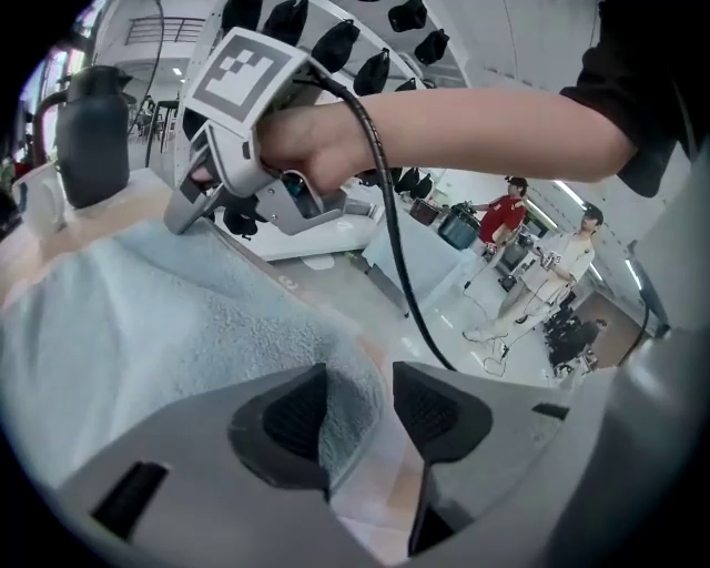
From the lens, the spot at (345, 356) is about 114 millimetres away.
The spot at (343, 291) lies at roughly 1347 millimetres from the camera.
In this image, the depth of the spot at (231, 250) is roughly 140 millimetres.
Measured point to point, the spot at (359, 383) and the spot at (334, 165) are 164 millimetres apart.
